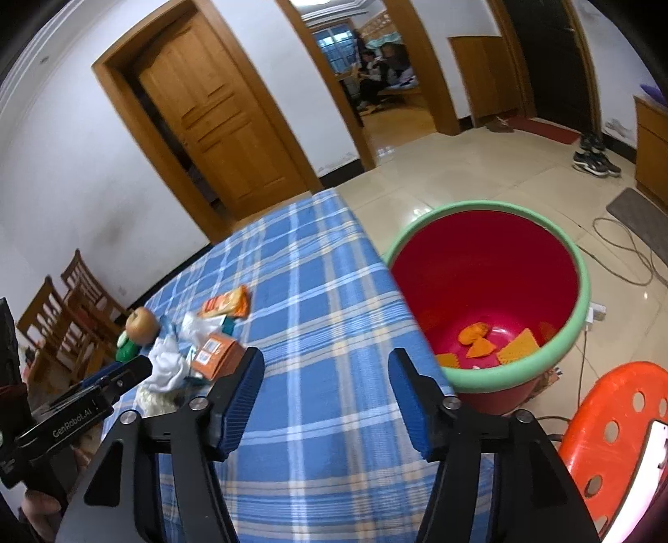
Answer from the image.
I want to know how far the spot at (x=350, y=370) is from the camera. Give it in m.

0.204

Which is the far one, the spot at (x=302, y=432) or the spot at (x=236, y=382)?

spot at (x=302, y=432)

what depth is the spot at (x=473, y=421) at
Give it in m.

0.067

